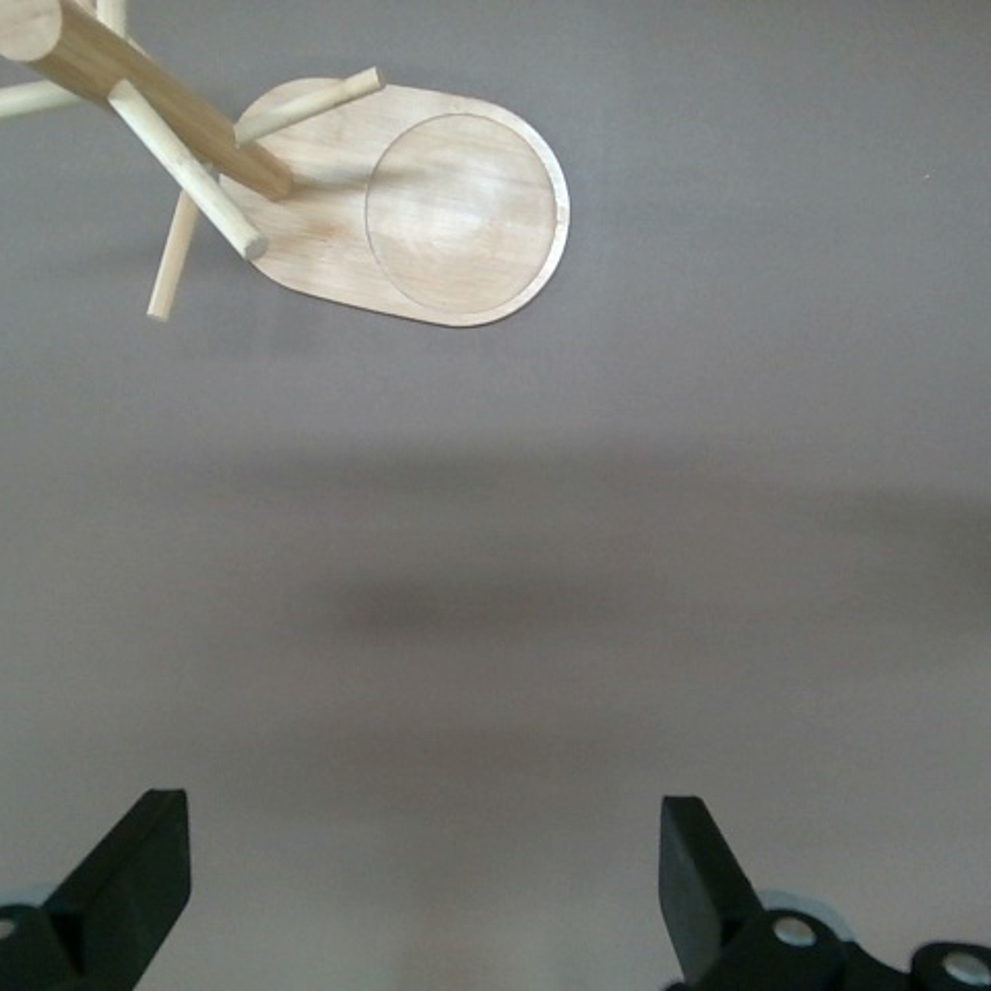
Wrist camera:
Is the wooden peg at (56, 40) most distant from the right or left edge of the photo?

right

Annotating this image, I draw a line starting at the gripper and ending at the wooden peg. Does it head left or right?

left

